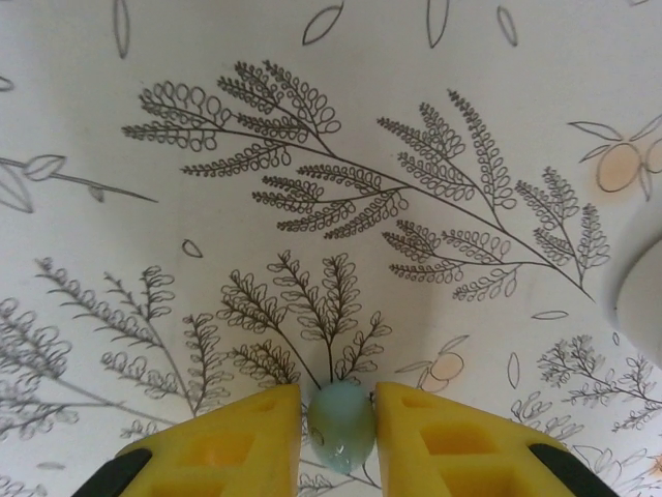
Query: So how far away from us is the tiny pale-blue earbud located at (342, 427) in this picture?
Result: 89 mm
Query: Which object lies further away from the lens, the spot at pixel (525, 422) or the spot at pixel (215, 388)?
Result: The spot at pixel (525, 422)
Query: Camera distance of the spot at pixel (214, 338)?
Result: 82 mm
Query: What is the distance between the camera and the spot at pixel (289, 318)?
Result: 85 mm
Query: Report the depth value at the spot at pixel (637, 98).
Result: 81 mm
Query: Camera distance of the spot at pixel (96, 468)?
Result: 90 mm
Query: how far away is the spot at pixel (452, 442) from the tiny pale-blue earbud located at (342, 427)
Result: 26 mm
